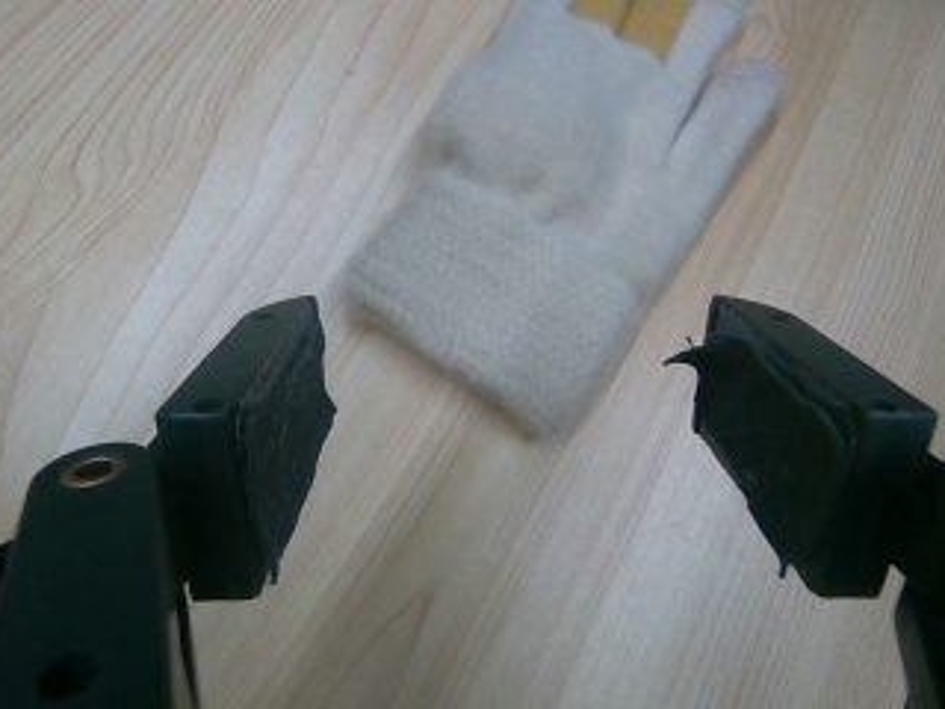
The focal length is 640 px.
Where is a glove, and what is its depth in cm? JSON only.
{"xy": [515, 264], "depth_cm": 18.2}
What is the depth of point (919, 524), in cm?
7.1
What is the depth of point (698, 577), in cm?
17.6
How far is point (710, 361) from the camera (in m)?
0.10
